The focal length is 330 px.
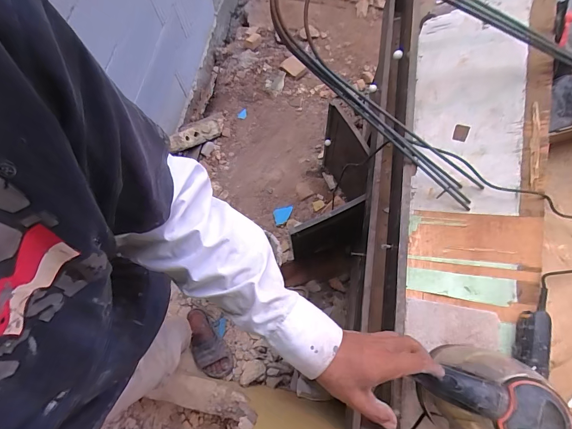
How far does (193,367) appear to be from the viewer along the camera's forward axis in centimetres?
125.1

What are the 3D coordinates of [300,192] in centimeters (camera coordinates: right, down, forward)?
(6.7, -10.4, 153.5)

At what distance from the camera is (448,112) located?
2.669 feet

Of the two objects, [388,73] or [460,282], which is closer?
[460,282]

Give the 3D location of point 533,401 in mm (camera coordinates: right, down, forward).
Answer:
(301, 228, 398)

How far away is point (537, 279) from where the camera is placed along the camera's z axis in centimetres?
70.6

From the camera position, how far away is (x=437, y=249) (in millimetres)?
776

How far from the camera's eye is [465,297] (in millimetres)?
736

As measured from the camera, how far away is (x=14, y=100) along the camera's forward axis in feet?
0.560

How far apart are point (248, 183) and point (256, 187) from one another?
0.051 metres

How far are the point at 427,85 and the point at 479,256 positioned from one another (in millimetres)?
448

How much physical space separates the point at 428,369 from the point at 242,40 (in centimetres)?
207.8

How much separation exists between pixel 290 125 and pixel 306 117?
9.8cm

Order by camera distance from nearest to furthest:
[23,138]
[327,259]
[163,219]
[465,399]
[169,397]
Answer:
[23,138] < [163,219] < [465,399] < [169,397] < [327,259]

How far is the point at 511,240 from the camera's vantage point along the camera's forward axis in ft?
2.420

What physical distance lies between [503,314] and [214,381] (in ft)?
3.204

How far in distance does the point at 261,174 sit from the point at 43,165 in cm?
143.7

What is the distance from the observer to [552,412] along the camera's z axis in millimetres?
399

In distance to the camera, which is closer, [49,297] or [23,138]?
[23,138]

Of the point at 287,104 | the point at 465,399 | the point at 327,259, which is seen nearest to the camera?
the point at 465,399

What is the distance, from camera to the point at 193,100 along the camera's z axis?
1914 mm

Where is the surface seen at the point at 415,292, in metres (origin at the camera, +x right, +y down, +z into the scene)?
(0.292, 0.176, 0.737)

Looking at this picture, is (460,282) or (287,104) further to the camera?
(287,104)
